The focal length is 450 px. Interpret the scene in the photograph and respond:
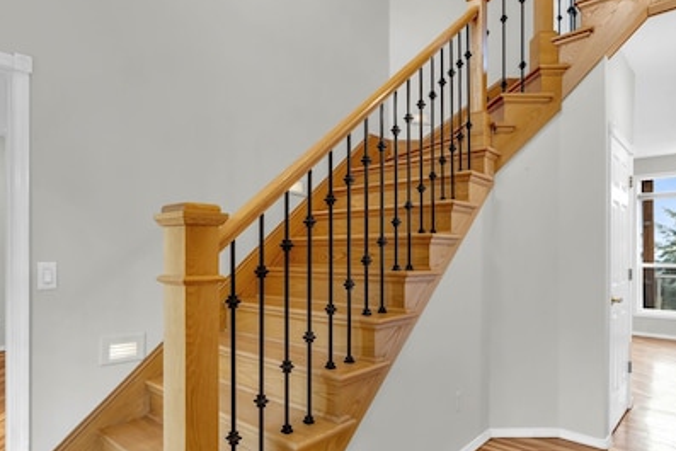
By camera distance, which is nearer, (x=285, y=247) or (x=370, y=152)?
(x=285, y=247)

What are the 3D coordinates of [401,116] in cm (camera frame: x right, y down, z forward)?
(55, -99, 435)

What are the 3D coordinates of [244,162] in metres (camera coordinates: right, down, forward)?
(-0.60, -0.38, 2.82)

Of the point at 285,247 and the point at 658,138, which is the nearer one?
the point at 285,247

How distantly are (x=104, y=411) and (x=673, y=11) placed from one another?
3.82m

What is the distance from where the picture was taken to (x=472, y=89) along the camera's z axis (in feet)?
9.79

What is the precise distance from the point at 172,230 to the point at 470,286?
1906 mm

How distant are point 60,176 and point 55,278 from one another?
467 mm

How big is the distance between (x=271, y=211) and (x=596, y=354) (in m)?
2.23

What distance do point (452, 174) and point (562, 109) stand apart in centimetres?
99

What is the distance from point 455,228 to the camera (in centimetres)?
258

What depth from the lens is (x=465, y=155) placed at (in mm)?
2949

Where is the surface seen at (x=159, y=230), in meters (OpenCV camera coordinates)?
(-0.96, 0.03, 2.33)

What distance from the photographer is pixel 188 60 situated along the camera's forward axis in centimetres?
255

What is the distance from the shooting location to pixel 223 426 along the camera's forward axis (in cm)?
188

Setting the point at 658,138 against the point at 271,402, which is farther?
the point at 658,138

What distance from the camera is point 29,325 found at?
1800 mm

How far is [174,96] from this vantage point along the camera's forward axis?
8.07 ft

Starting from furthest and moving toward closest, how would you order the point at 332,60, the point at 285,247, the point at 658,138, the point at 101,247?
the point at 658,138
the point at 332,60
the point at 101,247
the point at 285,247

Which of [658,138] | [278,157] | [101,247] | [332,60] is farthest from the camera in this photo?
[658,138]

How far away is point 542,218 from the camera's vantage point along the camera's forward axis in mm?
3060

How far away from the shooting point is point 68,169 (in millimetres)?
1997

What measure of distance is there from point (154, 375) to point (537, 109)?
2801mm
